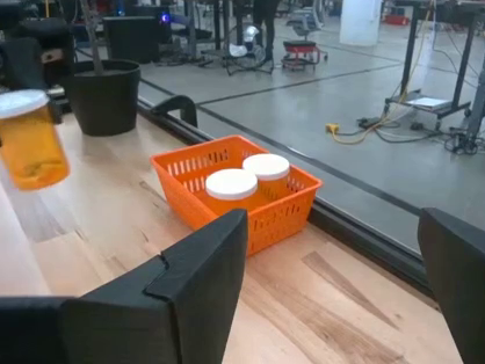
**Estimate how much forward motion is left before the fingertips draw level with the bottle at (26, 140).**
163 mm

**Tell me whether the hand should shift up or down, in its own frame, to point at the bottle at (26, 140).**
down

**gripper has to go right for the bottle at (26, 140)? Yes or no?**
no

